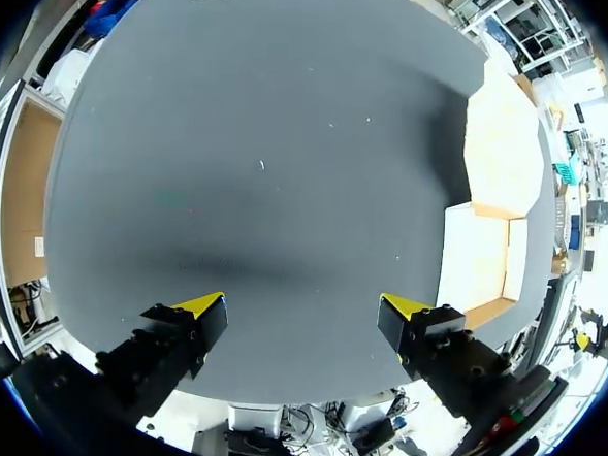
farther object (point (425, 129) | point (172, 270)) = point (425, 129)
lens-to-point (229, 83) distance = 164mm
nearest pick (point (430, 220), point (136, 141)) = point (136, 141)
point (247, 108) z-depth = 169mm
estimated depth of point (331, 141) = 184mm
